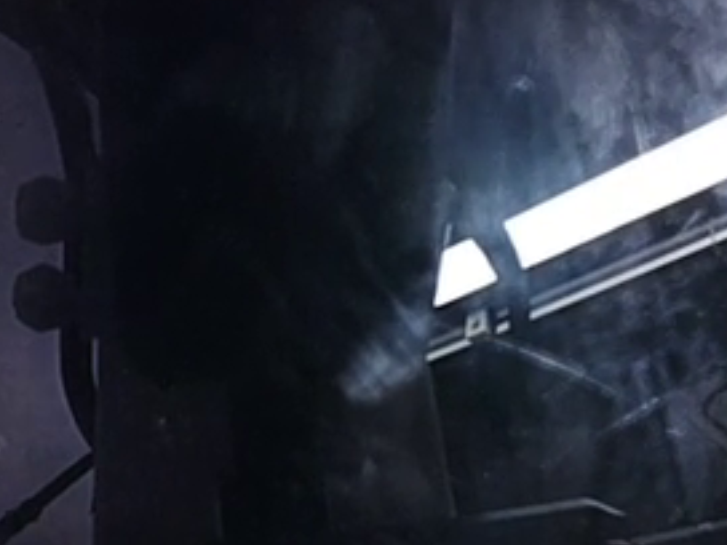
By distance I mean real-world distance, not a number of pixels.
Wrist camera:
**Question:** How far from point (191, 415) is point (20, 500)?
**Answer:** 12 millimetres.

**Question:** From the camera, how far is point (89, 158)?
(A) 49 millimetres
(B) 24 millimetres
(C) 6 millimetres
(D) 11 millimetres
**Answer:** A

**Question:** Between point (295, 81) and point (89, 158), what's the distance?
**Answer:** 12 millimetres.

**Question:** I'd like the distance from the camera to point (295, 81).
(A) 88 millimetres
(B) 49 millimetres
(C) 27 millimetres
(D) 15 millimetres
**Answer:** B

